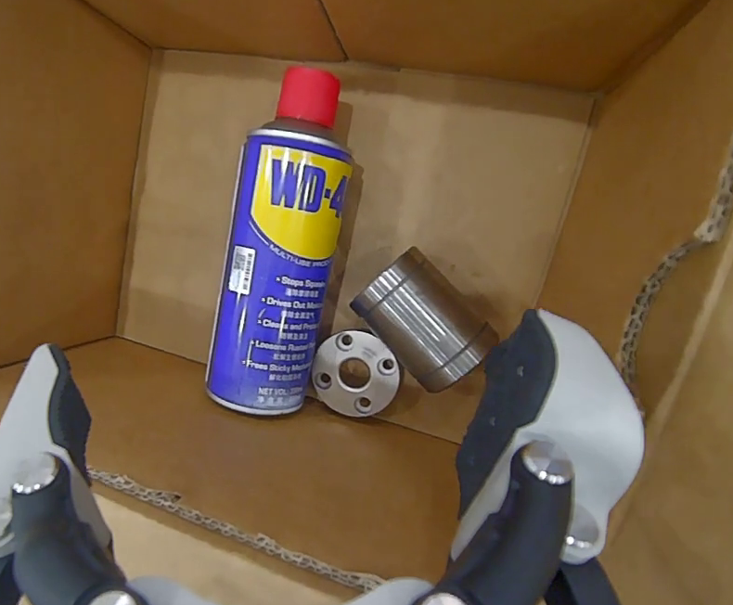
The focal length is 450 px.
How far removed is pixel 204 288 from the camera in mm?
313

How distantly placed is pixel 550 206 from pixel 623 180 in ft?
0.245

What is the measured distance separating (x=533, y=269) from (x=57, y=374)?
255 millimetres

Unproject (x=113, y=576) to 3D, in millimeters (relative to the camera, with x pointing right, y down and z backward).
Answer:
(-39, 43, -60)

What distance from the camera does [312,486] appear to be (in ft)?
0.676

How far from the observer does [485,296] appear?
285 mm

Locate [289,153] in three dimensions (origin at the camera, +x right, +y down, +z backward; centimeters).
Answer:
(-4.2, -7.7, -22.7)

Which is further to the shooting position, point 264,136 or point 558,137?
point 558,137

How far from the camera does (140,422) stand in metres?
0.217

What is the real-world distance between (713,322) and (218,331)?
0.723 feet

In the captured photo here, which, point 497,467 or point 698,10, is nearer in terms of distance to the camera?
point 497,467

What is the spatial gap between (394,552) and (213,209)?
244 mm

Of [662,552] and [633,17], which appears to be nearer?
[662,552]

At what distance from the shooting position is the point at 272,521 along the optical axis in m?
0.173

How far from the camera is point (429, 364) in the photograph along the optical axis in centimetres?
24.6

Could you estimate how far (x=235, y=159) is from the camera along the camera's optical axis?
11.76 inches

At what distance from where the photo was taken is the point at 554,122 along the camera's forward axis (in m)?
0.269
